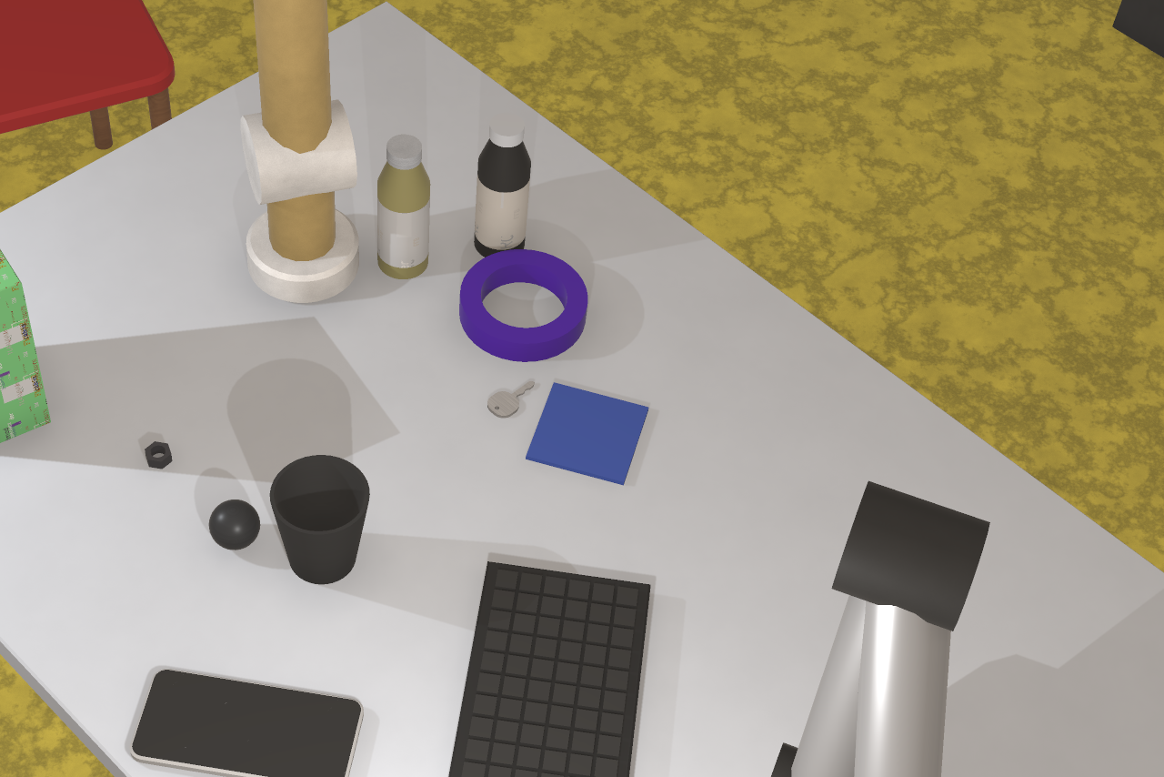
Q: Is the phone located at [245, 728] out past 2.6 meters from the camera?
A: nope
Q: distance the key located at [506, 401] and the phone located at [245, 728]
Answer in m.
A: 0.37
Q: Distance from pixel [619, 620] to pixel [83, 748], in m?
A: 1.12
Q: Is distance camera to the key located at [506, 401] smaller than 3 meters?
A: yep
